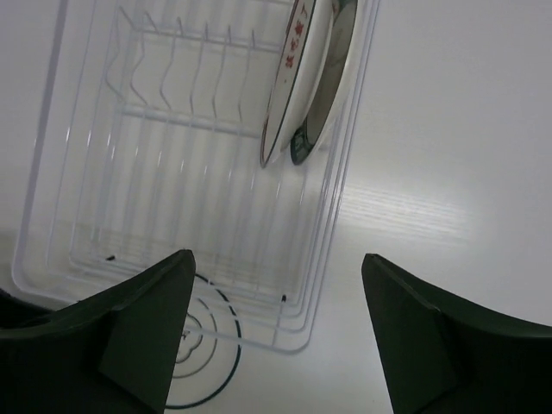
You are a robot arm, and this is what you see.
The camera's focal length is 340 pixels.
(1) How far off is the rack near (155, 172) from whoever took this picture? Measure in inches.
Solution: 17.2
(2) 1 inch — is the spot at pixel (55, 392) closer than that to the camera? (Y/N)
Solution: N
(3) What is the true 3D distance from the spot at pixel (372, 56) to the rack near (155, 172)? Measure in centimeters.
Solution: 30.8
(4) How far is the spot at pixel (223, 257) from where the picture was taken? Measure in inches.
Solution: 17.0
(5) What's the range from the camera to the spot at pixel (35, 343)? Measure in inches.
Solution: 2.1
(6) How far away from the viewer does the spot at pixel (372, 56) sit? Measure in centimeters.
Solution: 41.2
